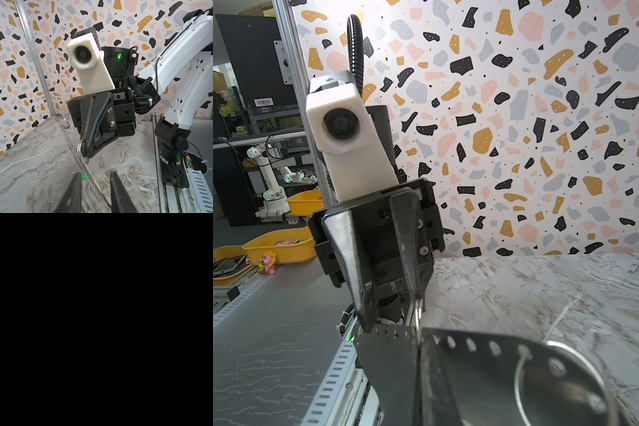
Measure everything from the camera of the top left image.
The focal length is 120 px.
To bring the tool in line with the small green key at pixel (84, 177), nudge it left.
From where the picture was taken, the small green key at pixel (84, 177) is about 0.421 m away.
